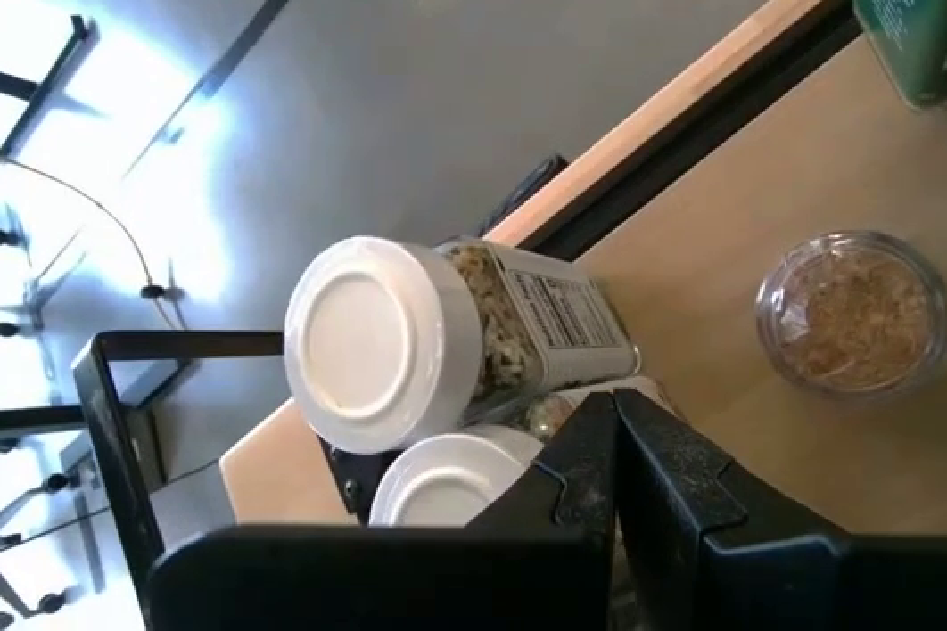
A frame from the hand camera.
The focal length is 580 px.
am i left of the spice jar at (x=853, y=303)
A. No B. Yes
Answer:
B
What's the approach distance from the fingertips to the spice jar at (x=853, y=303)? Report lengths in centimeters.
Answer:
1.7 cm
